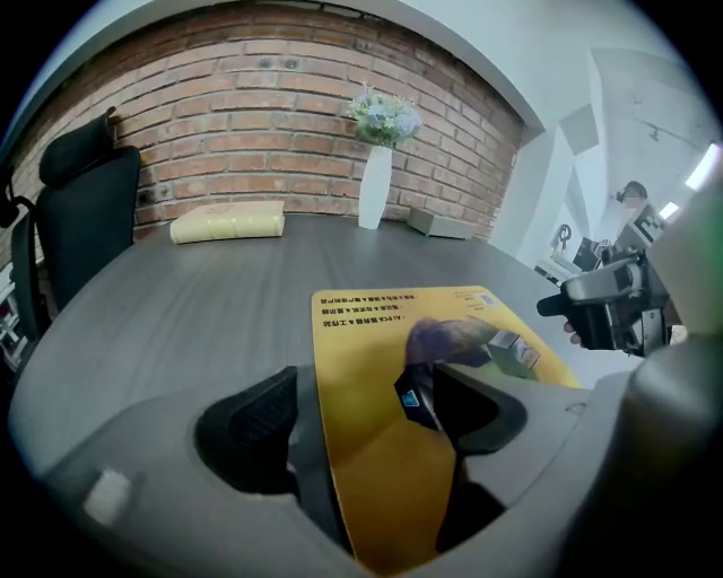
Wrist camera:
Question: Report the depth value at point (447, 207).
Answer: roughly 65.2 cm

Question: Report the depth value at the yellowish block near (226, 222).
Answer: roughly 25.6 cm

Question: Report the depth value at point (504, 321).
Answer: roughly 19.8 cm

Question: Report the depth value at point (337, 217).
Answer: roughly 51.8 cm

Question: Report the depth value at the white vase near (374, 187).
Answer: roughly 39.4 cm

Question: Report the depth value at point (412, 379).
Answer: roughly 11.9 cm

Question: Camera-to-point (334, 133) range?
Answer: roughly 38.9 cm

